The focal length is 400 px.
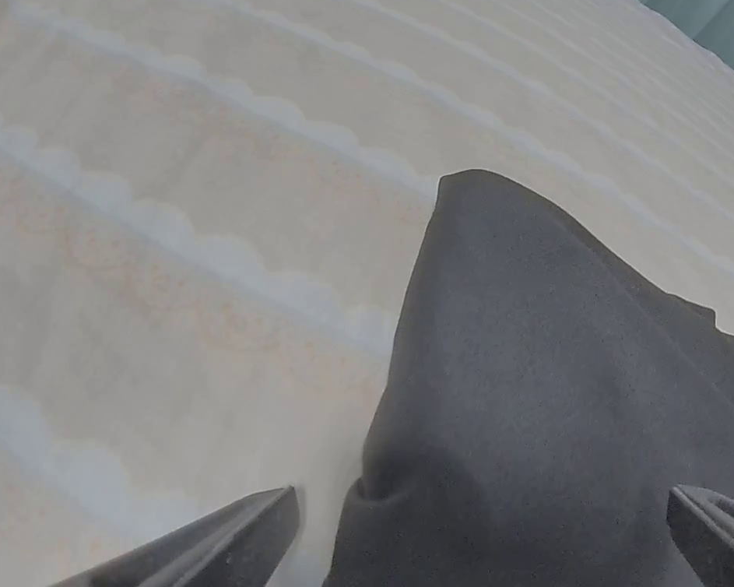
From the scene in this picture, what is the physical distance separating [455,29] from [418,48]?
0.212 feet

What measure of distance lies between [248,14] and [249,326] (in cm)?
20.4

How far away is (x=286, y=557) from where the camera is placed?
0.10 metres

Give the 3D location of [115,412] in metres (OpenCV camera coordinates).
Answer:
(-0.071, 0.032, 0.106)

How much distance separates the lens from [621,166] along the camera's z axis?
231 millimetres

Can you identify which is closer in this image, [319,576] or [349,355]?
[319,576]

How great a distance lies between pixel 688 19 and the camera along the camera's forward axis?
91.5 centimetres

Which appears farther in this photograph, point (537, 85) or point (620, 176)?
point (537, 85)

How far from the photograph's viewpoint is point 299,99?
187mm

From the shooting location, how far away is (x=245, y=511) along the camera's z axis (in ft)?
0.27

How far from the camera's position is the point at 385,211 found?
0.16 meters

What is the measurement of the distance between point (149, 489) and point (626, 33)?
2.419 feet

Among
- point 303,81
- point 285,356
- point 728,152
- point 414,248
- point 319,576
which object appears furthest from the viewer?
point 728,152

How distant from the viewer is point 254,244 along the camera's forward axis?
14.3cm

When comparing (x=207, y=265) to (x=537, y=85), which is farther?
(x=537, y=85)

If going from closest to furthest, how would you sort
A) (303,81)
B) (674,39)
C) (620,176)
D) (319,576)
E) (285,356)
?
(319,576)
(285,356)
(303,81)
(620,176)
(674,39)

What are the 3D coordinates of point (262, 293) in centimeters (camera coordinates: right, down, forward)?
(-3.4, 0.0, 13.5)

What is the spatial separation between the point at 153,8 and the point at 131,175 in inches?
5.67

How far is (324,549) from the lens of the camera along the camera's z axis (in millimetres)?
97

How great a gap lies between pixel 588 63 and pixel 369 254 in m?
0.35

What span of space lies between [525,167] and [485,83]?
81 millimetres

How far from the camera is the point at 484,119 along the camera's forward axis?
21.5 centimetres

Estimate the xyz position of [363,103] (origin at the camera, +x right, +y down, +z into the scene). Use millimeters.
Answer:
(-5, -95, 196)
